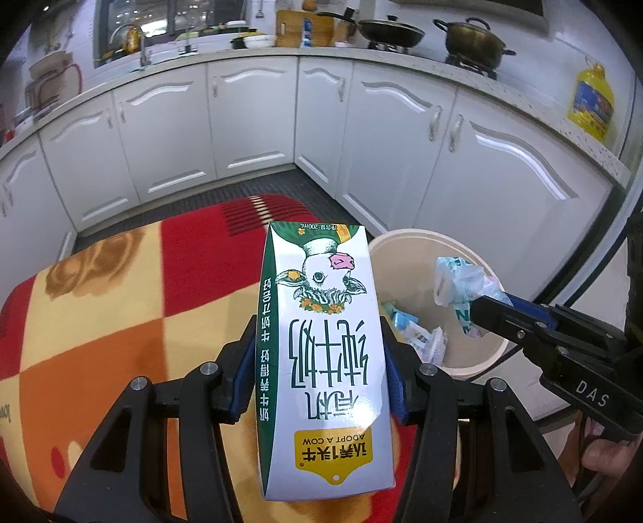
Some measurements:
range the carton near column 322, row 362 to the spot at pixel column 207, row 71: 1239 millimeters
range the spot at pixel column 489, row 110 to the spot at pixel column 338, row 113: 636 millimeters
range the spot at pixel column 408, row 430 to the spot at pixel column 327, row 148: 1114 millimeters
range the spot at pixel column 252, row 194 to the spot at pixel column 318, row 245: 1228 millimeters
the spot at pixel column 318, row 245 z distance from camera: 106 millimeters
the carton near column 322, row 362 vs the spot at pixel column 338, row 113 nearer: the carton near column 322, row 362
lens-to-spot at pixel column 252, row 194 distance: 1231 millimeters
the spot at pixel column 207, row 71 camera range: 777 millimeters
